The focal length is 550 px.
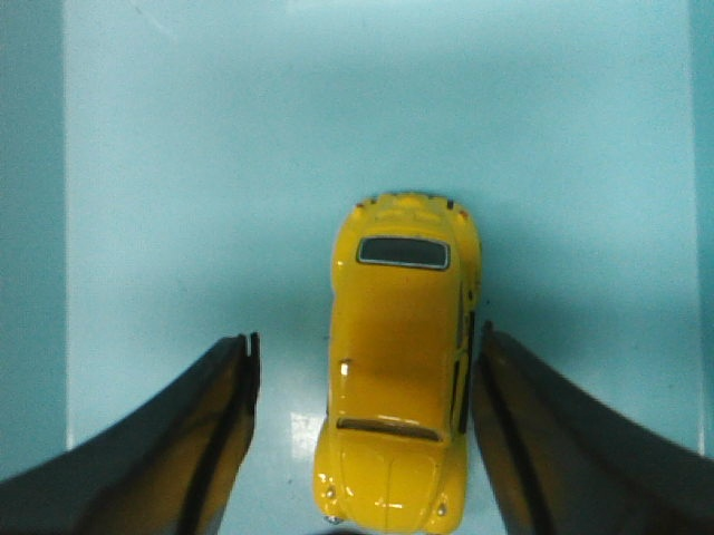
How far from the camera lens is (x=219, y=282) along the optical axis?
7.81 inches

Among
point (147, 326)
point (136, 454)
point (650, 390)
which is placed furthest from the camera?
point (147, 326)

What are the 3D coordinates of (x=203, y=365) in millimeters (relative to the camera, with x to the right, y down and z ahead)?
(-28, 23, 101)

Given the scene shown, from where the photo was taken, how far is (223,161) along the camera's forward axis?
20.1 cm

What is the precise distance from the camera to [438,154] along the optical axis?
190mm

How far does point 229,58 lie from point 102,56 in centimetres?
5.0

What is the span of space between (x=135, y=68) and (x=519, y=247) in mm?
155

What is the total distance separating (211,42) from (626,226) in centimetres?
15.9

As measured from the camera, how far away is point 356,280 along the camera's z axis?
14.8cm

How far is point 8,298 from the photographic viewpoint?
179mm

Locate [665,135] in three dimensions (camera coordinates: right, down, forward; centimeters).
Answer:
(10.0, -3.5, 17.9)

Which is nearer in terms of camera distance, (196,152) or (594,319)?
(594,319)

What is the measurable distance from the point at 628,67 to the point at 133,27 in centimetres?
17.7

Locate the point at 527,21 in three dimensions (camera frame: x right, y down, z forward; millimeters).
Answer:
(57, -75, 186)

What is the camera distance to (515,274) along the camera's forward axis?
0.18 metres

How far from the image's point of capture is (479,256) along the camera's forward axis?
17.0cm

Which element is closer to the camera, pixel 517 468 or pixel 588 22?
pixel 517 468

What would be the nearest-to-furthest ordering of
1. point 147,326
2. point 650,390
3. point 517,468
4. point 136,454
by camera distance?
point 136,454 < point 517,468 < point 650,390 < point 147,326

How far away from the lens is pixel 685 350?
0.17 metres

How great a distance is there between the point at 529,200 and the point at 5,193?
0.17 meters

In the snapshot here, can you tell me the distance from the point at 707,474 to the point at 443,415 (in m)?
0.08

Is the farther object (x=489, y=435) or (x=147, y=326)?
(x=147, y=326)

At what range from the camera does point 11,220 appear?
180mm
